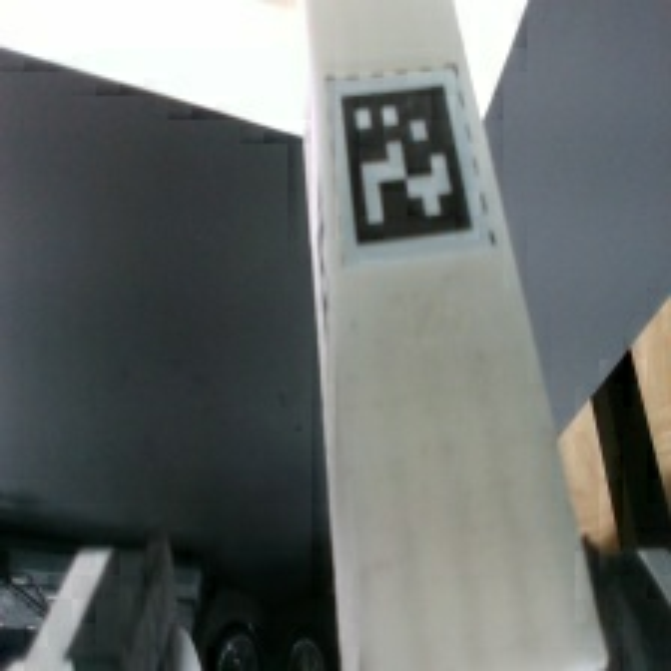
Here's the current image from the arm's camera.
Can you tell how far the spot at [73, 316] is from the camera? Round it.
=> ~0.26 m.
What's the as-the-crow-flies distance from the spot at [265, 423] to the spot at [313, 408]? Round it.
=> ~0.03 m.
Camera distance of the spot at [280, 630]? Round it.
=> ~0.48 m.
